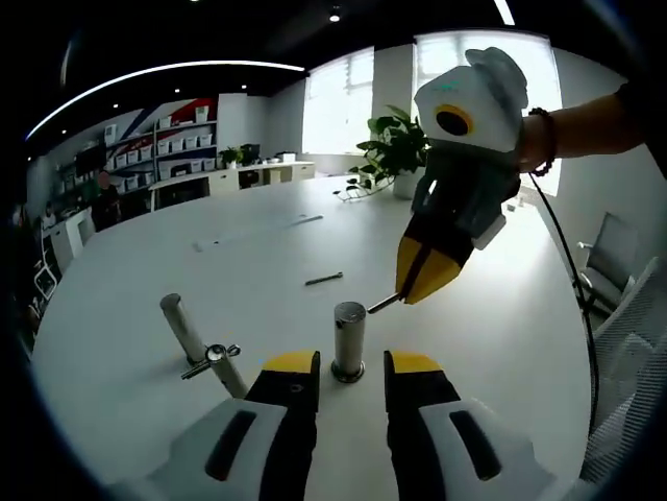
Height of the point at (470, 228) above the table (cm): 11.5
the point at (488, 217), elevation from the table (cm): 12.5
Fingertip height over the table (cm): 5.2
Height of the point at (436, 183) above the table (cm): 13.8
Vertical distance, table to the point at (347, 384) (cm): 0.0
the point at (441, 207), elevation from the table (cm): 12.1
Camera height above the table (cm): 15.5
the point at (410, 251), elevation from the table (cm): 8.7
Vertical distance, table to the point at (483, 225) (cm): 11.9
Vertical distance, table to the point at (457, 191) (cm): 13.5
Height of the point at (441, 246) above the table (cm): 9.8
